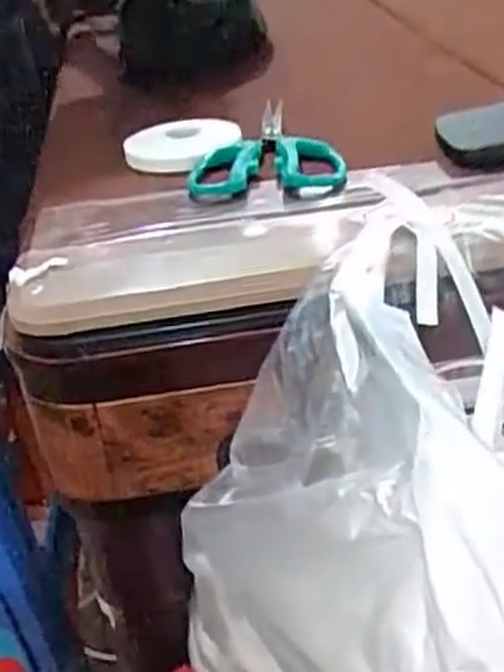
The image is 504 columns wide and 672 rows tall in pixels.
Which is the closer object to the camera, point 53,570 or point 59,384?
point 59,384

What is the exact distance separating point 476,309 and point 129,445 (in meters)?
0.192

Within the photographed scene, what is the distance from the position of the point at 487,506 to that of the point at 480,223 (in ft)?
0.796

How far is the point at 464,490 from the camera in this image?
0.705 feet

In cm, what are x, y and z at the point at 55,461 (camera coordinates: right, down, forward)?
(-10.9, 7.0, 45.0)

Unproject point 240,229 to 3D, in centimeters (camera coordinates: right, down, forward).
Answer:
(-0.7, -6.0, 47.4)

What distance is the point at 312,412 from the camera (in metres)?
0.372

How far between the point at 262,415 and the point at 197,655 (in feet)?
0.646

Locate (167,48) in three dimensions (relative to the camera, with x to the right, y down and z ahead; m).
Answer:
(-0.087, -0.292, 0.866)

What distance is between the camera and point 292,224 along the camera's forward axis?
18.24 inches

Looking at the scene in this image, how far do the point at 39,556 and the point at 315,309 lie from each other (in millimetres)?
653

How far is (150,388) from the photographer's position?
42.1 cm

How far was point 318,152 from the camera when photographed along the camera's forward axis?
1.760 feet

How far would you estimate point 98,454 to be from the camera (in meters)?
0.442

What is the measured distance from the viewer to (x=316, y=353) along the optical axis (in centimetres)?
39.0

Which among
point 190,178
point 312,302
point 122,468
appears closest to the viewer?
point 312,302

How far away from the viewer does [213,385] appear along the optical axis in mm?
426

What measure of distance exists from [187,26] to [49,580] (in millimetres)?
624

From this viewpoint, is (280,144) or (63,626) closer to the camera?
(280,144)

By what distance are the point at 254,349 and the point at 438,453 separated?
204 millimetres

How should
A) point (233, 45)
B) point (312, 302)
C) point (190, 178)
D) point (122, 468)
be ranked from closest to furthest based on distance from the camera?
1. point (312, 302)
2. point (122, 468)
3. point (190, 178)
4. point (233, 45)

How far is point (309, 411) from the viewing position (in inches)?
14.72
